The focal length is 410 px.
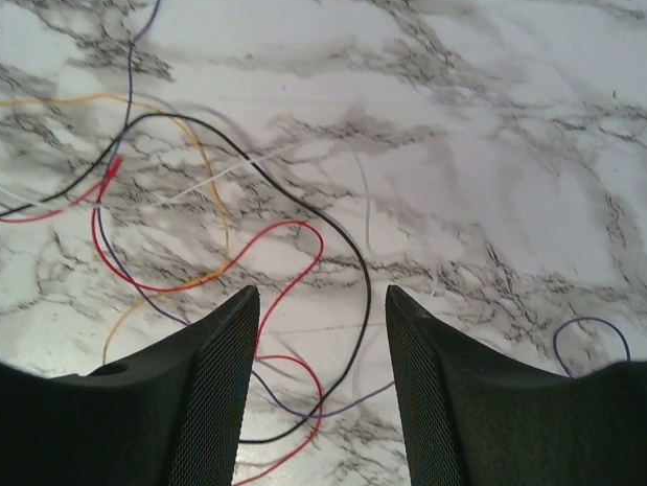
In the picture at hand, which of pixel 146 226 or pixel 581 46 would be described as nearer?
pixel 146 226

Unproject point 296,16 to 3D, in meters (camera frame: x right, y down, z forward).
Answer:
(-0.020, -0.164, 0.297)

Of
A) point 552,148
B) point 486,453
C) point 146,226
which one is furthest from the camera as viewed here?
point 552,148

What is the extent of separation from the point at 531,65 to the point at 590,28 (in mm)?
57

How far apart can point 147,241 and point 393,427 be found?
219 millimetres

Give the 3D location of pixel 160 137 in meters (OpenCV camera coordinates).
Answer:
(-0.114, -0.074, 0.288)

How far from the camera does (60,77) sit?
285 mm

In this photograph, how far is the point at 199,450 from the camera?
0.261 feet

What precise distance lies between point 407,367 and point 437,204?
0.21 m

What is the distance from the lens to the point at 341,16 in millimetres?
299

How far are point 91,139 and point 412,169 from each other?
0.745 feet

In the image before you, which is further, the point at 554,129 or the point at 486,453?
the point at 554,129

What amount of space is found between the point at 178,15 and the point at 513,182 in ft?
0.89

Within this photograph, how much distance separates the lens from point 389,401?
0.29 m

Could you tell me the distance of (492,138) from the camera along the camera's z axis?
0.30 meters

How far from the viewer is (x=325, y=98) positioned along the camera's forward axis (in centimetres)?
29.7

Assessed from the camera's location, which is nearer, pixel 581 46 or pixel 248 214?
pixel 248 214

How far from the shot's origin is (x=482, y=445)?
0.06 meters

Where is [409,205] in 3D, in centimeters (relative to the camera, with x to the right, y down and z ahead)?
(6.2, -2.7, 29.9)

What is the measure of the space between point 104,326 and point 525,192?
31.8 cm

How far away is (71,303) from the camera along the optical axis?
0.28 m

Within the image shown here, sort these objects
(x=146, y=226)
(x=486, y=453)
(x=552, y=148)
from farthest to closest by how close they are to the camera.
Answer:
(x=552, y=148) > (x=146, y=226) > (x=486, y=453)

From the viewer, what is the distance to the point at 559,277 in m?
0.30
